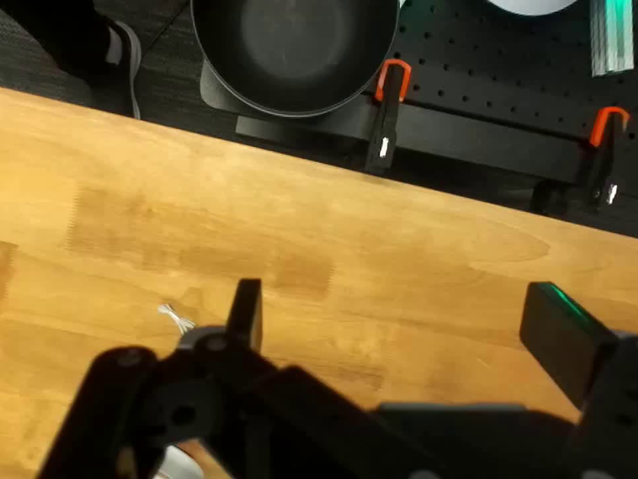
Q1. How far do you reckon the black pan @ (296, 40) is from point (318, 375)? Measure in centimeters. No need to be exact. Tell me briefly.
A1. Somewhere around 38 centimeters.

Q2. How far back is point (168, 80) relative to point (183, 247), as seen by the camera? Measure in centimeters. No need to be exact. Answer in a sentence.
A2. It's 82 centimeters farther away.

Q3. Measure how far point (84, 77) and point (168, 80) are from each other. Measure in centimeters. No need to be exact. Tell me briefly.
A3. Best guess: 21 centimeters.

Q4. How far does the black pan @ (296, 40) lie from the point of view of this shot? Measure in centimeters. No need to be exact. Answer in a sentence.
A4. That's 57 centimeters.

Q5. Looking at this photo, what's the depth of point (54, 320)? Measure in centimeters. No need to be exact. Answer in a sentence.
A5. That's 49 centimeters.

